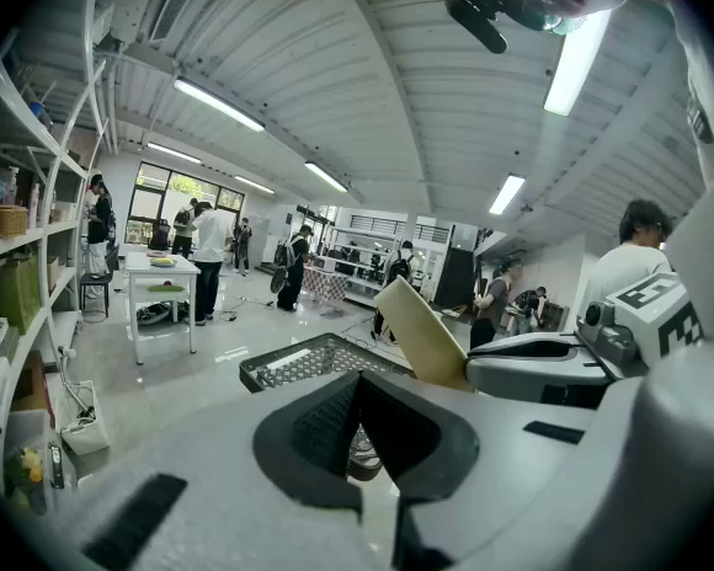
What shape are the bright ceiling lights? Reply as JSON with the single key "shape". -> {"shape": "long rectangle"}
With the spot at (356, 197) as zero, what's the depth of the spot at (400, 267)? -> -6.6 ft
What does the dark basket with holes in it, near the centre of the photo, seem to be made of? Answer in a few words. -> Probably plastic
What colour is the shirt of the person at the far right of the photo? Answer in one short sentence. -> The shirt is white.
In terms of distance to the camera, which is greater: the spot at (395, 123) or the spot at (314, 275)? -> the spot at (314, 275)
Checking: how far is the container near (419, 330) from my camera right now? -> 0.6 ft
